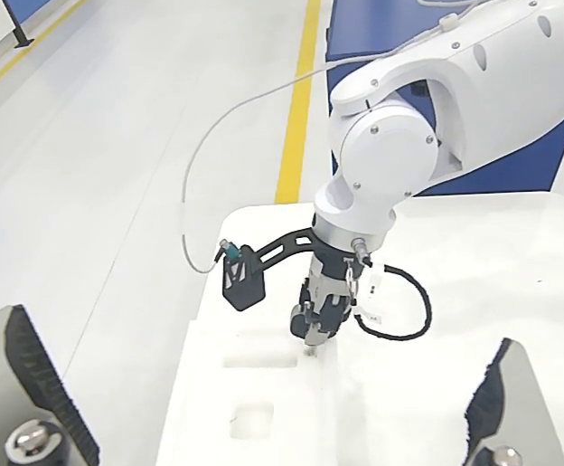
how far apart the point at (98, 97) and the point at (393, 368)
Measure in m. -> The Euclidean distance from the point at (98, 97) to the point at (393, 368) measures 2.86m.
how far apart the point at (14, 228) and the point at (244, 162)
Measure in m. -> The Euclidean distance from the point at (14, 228) to the point at (244, 162) measures 1.09m.
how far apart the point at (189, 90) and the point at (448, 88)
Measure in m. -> The Euclidean distance from the point at (189, 90) to the point at (448, 88) measures 2.57m.
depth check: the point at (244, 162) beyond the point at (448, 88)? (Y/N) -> Y
